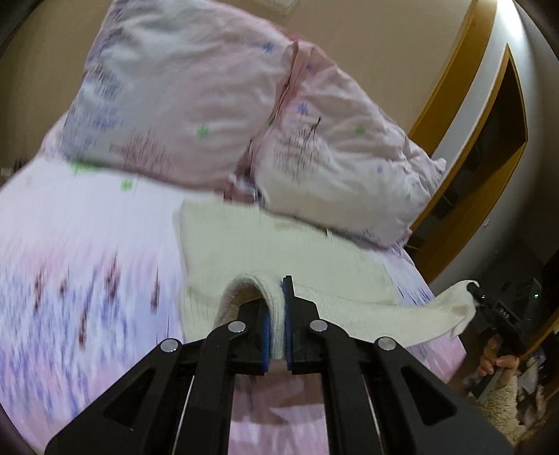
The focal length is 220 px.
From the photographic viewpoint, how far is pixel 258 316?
85mm

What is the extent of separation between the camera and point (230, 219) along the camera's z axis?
378mm

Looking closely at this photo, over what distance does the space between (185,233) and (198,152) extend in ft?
0.48

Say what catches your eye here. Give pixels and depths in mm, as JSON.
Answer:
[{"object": "pillows", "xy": [207, 114], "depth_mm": 320}, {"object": "cream sweater", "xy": [279, 253], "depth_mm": 372}]

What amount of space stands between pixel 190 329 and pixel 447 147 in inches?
38.02

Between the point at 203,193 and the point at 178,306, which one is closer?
the point at 178,306

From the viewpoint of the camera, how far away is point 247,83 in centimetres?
32.5

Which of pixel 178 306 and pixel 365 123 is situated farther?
pixel 365 123

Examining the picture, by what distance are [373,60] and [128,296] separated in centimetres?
71.6

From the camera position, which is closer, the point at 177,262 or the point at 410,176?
the point at 177,262

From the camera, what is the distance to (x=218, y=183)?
1.370 feet

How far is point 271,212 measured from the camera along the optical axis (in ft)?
1.53

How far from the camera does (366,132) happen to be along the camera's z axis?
1.336 ft

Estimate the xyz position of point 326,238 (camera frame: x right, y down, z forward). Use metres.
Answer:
(0.108, 0.025, 0.501)

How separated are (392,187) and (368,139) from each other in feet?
0.45

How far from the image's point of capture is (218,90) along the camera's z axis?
307 millimetres

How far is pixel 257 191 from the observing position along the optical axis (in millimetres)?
446

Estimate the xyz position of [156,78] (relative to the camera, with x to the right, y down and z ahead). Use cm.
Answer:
(-19.4, -23.7, 24.7)
